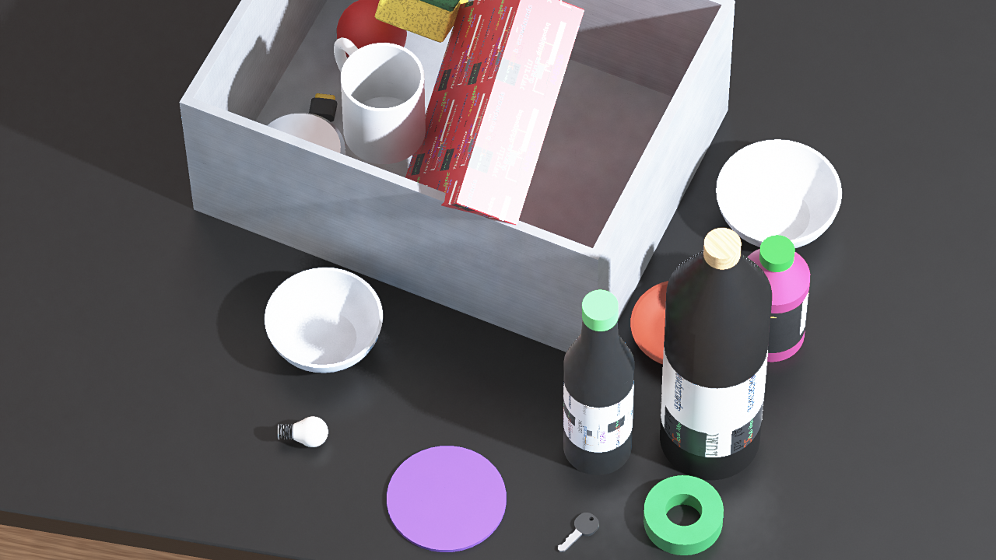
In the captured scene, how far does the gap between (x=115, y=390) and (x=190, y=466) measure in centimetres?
10.4

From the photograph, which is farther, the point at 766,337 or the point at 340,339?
the point at 340,339

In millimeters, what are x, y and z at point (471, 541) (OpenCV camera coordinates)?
(-23, 226, 3509)

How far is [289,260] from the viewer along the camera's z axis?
3.671m

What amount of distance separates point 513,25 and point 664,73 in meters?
0.285

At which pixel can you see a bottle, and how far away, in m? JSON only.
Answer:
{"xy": [598, 390], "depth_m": 3.429}

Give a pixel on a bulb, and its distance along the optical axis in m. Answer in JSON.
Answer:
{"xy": [305, 432], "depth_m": 3.547}

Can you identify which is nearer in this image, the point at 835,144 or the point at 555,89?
the point at 555,89

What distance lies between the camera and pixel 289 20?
3.737 m

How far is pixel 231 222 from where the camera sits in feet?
12.110

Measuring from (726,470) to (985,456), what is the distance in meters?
0.228

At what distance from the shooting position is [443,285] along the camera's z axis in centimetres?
361.5

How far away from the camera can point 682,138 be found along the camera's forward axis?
3610 mm

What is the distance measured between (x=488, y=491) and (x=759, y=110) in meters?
0.475

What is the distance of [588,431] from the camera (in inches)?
137.26

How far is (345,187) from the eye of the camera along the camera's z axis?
3.552 m

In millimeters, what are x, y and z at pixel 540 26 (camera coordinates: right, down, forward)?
(36, -218, 3497)

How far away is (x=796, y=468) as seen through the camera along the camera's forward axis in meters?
3.549
